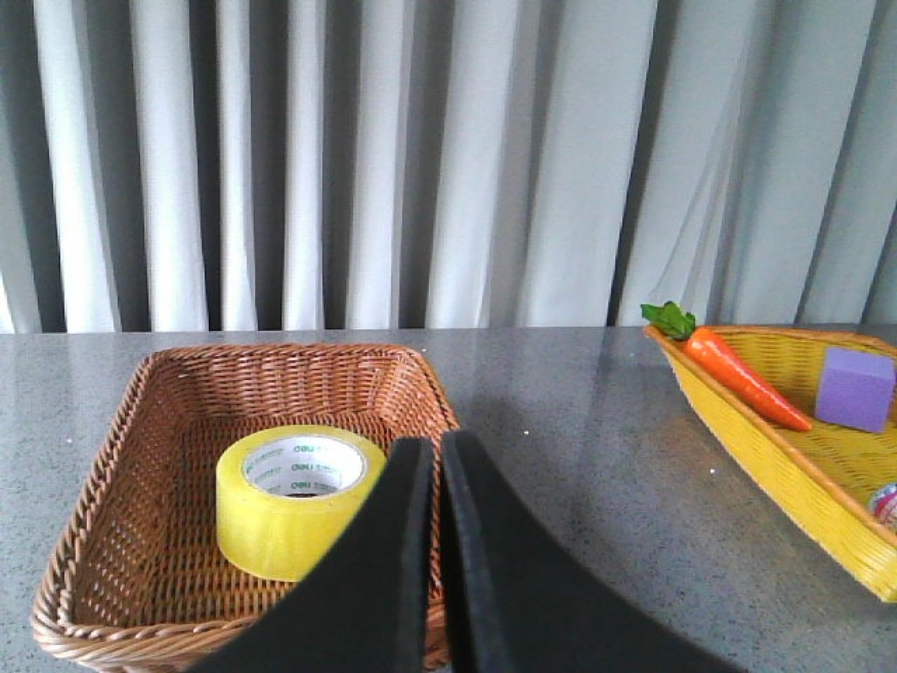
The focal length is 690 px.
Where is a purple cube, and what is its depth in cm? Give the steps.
Location: (855, 393)
Edges: (848, 425), (863, 352)
Size in pixels = sqrt((863 - 848)**2 + (425 - 352)**2) = 75 px
True size ~ 7.4 cm
Distance from the camera = focal length * true size / size in pixels = 690 * 7.4 / 75 = 68.1 cm
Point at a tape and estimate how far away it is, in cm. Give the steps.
Location: (290, 483)
Edges: (235, 563), (327, 426)
Size in pixels = sqrt((327 - 235)**2 + (563 - 426)**2) = 165 px
True size ~ 11.3 cm
Distance from the camera = focal length * true size / size in pixels = 690 * 11.3 / 165 = 47.3 cm
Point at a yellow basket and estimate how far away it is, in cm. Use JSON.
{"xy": [820, 473], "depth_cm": 48.3}
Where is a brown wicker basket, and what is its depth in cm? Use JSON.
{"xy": [138, 592], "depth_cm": 39.6}
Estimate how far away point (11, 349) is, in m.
0.707
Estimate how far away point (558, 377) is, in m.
0.769
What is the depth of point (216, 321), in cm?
82.8
